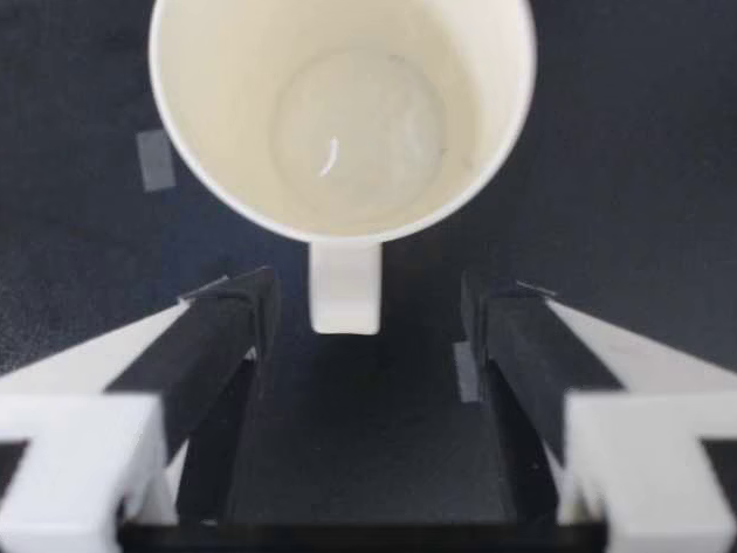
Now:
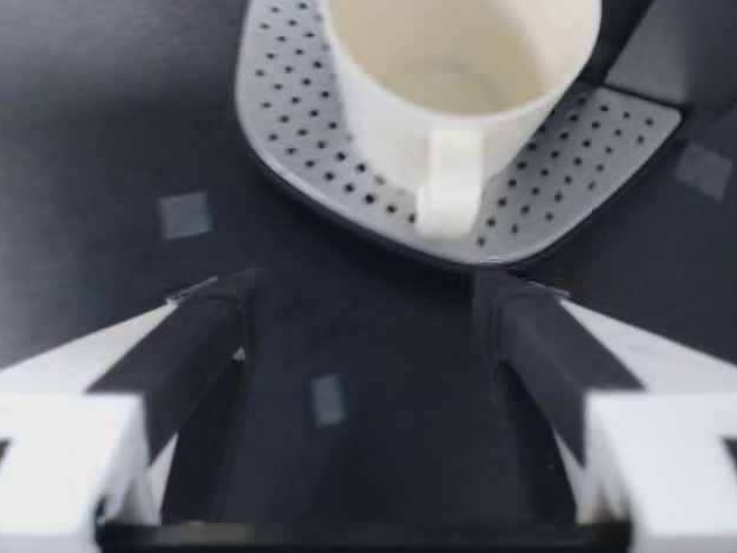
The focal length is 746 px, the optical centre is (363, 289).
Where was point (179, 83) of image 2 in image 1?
out of view
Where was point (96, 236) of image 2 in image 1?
out of view
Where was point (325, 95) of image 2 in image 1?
out of view
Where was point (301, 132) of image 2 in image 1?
out of view
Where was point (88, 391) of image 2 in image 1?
on the gripper
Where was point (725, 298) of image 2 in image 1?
[684, 36]
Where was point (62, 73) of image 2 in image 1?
out of view
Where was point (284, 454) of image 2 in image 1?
[105, 222]
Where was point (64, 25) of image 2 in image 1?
out of view
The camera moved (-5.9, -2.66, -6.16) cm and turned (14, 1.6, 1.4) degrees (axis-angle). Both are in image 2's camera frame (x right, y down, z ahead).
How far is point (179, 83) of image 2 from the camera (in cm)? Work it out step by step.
In image 1: out of view, so can't triangulate
Depth ≈ 33.5 cm
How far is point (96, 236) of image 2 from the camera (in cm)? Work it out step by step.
In image 1: out of view, so can't triangulate
Depth ≈ 31.8 cm
